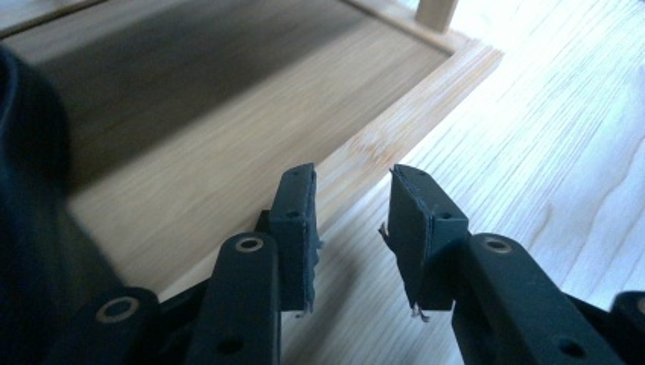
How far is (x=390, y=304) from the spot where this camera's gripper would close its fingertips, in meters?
0.04

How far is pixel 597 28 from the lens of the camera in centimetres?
22.0

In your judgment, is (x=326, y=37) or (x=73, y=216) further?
(x=326, y=37)

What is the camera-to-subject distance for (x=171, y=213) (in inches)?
5.05

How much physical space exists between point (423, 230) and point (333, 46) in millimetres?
148

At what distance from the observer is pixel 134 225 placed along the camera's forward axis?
0.409 feet

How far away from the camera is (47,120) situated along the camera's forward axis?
13.5 cm

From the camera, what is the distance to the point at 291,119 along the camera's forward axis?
158 mm

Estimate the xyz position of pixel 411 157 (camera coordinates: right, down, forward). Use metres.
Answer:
(0.041, -0.012, 0.152)

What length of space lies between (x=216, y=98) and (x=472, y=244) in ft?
0.46

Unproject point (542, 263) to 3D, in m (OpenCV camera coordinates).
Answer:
(0.084, 0.031, 0.125)

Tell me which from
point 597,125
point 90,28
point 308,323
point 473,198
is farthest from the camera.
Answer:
point 90,28

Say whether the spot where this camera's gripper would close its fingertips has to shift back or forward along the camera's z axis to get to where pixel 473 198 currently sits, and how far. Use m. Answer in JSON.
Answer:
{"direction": "forward", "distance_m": 0.027}

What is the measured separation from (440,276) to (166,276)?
0.09 m

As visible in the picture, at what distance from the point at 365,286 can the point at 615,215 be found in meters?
0.11

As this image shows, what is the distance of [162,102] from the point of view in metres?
0.16

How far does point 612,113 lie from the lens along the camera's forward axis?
0.570 feet

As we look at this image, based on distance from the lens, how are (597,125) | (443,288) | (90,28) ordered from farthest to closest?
(90,28) → (597,125) → (443,288)

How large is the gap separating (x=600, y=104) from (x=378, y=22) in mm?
132

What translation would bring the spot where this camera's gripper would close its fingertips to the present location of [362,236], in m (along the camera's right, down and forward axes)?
(0.006, 0.013, 0.015)

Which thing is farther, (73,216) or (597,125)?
(597,125)

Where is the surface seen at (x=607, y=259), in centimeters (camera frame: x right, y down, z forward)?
(11.1, 3.0, 12.7)

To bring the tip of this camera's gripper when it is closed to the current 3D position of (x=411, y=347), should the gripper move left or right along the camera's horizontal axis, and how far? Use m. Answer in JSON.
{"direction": "right", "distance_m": 0.019}

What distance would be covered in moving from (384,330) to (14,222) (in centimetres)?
10.7

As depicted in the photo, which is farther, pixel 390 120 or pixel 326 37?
pixel 326 37

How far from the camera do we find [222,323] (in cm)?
5.2

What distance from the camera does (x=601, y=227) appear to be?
0.14 m
